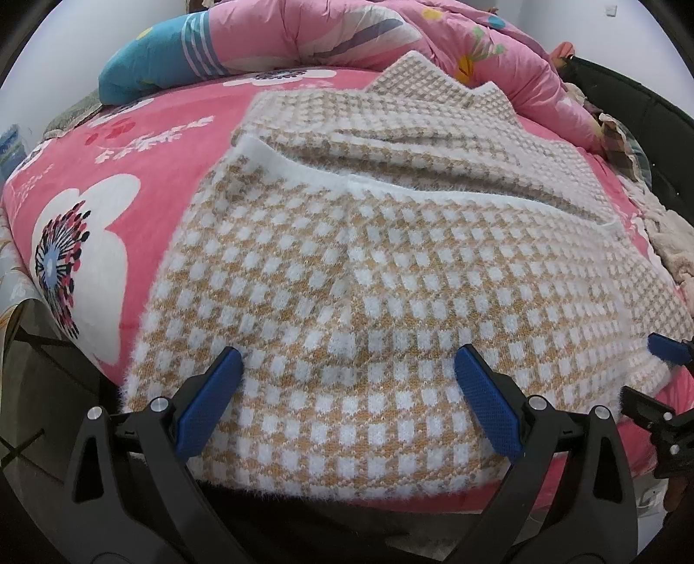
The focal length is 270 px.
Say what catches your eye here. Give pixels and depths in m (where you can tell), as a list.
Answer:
- fluffy tan-and-white checked knitted garment (382, 277)
- bed (173, 182): 0.166 m

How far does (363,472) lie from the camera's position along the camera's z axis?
8.3cm

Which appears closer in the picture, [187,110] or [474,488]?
[474,488]

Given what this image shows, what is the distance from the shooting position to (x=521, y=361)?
105 millimetres

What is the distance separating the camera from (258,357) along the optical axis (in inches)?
4.20

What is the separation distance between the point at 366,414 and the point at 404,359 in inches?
1.13

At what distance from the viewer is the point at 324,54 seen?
479 millimetres

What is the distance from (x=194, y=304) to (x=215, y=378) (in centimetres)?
3.8

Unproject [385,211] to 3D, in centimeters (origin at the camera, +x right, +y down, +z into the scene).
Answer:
(2.0, -3.6, 14.4)

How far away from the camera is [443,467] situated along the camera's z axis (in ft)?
0.27

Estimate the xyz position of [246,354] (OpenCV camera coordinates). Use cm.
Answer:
(-4.4, 3.4, 10.6)

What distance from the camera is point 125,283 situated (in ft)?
0.37

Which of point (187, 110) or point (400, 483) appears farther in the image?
point (187, 110)

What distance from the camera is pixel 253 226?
0.13 metres

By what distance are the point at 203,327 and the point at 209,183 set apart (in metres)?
0.08

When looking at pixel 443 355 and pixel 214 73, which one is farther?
pixel 214 73

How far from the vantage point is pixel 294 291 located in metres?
0.12

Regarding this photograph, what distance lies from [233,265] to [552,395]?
167 millimetres
